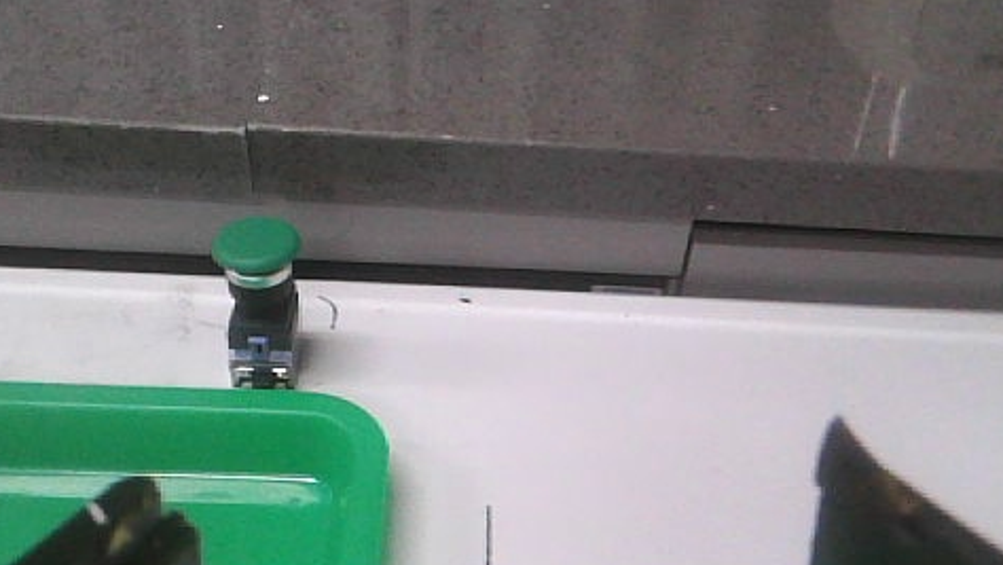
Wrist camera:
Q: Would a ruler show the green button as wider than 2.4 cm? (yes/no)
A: Yes.
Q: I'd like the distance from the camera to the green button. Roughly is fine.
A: 46 cm from the camera.
